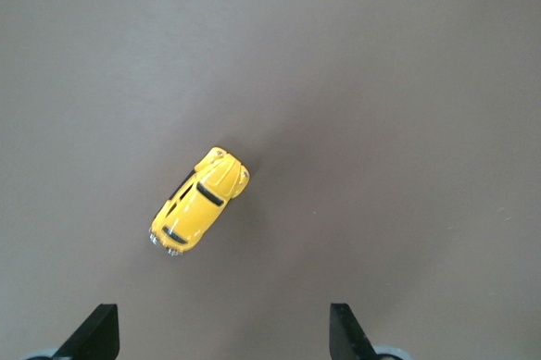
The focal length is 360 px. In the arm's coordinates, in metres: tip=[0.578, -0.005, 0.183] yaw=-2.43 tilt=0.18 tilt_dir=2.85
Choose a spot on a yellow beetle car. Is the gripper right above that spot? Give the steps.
Yellow beetle car: at (219, 179)
Where the gripper would land: (217, 200)
Offset right in the image ≈ 0.002 m
Offset up in the image ≈ 0.019 m
Image right, in the arm's axes = (cos(yaw), sin(yaw)) = (cos(-2.43), sin(-2.43)) = (-0.757, -0.653)
Image up, in the arm's axes = (-sin(yaw), cos(yaw)) = (0.653, -0.757)
Move = offset right · image right + offset up · image up = 0.002 · (-0.757, -0.653) + 0.019 · (0.653, -0.757) = (0.011, -0.016) m
Target = tip + move = (0.578, -0.005) + (0.011, -0.016) = (0.589, -0.021) m
Distance to move = √(0.011² + (-0.016)²) = 0.019 m
Lined up (within 0.02 m)? 0.019 < 0.02, so yes
